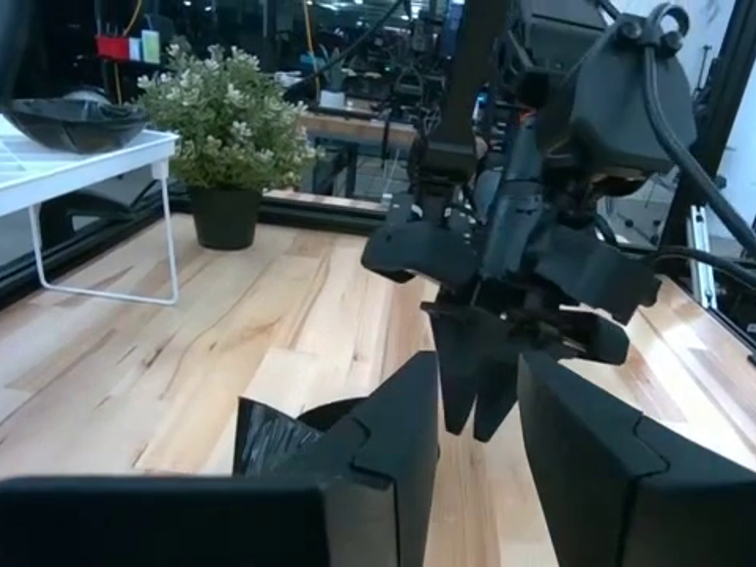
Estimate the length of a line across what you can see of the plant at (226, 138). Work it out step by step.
Actual size ~ 14.6 cm
Edges: (225, 187), (229, 53)
Apparent size = sqrt((229 - 225)**2 + (187 - 53)**2) = 134 px
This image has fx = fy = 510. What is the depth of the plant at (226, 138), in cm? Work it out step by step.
Distance from the camera = focal length * actual size / apparent size = 510 * 14.6 / 134 = 55.6 cm
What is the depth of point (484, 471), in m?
0.33
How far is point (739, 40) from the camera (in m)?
0.64
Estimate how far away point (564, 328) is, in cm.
31.6
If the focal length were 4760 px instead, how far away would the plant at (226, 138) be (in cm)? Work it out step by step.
Distance from the camera = focal length * actual size / apparent size = 4760 * 14.6 / 134 = 518.6 cm
